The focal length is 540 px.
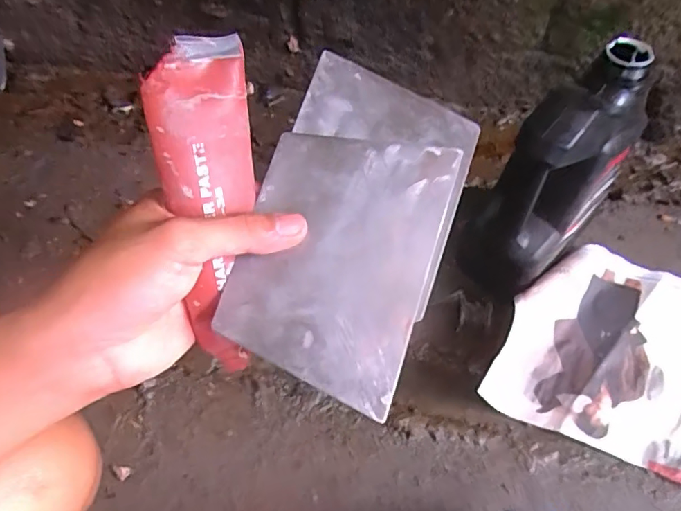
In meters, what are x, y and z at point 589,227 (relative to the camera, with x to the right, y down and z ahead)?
(0.345, -0.039, 0.743)

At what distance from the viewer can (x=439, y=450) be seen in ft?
1.97

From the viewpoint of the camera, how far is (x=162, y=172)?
0.26m

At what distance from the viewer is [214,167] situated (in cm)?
26.7

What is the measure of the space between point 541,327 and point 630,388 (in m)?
0.12

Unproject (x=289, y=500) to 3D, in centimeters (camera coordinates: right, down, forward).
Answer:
(-5.4, 26.0, 56.9)

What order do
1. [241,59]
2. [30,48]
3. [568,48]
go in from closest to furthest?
[241,59], [568,48], [30,48]

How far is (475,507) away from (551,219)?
1.059 feet

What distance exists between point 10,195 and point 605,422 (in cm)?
87.5

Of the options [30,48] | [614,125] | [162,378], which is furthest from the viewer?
[30,48]

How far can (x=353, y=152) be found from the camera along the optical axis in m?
0.29

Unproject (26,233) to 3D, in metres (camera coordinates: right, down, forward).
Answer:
(-0.462, -0.032, 0.790)

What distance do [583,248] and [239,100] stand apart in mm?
583

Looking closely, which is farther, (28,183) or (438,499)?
(28,183)

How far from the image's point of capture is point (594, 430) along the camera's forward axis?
1.976 ft

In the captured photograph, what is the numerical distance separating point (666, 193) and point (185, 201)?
2.663 ft

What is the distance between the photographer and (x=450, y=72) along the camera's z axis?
2.935 feet

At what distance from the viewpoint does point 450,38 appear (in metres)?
0.85

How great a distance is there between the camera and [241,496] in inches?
22.50

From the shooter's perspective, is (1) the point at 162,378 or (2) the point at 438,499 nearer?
(2) the point at 438,499

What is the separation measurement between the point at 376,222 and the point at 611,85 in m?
0.40

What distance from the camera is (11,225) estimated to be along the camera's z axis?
0.80 m
